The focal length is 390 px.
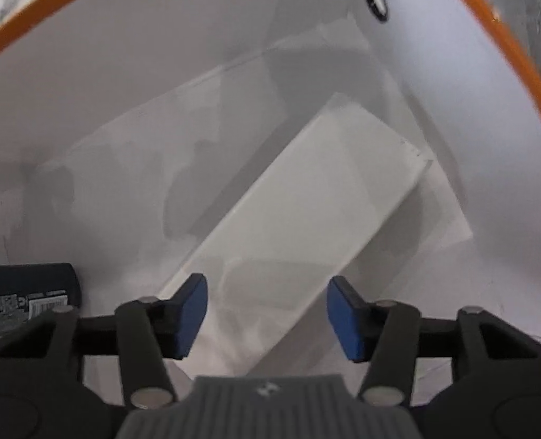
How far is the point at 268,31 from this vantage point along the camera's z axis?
20.9 cm

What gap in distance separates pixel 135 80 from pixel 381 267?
0.558 feet

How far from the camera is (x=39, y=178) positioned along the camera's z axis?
241 millimetres

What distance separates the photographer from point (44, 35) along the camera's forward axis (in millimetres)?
147

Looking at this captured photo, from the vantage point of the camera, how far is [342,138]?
7.01 inches

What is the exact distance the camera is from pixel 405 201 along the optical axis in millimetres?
194

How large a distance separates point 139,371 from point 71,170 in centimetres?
21.0

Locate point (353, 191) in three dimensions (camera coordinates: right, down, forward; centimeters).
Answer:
(3.7, -1.2, 17.4)

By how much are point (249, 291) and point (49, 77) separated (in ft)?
0.491

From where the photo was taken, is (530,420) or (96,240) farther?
(96,240)

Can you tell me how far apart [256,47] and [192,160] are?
0.078 m

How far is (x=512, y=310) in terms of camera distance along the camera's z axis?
16.7 centimetres

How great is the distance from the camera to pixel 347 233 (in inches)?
6.76

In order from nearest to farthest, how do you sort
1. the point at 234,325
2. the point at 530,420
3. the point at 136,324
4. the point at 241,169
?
the point at 530,420
the point at 136,324
the point at 234,325
the point at 241,169

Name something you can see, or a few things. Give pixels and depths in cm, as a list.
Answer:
- white flat box (317, 196): 17.6 cm

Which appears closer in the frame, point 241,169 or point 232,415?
point 232,415

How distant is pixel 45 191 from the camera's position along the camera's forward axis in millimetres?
239

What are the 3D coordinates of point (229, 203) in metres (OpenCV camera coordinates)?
(-0.022, -0.008, 0.212)
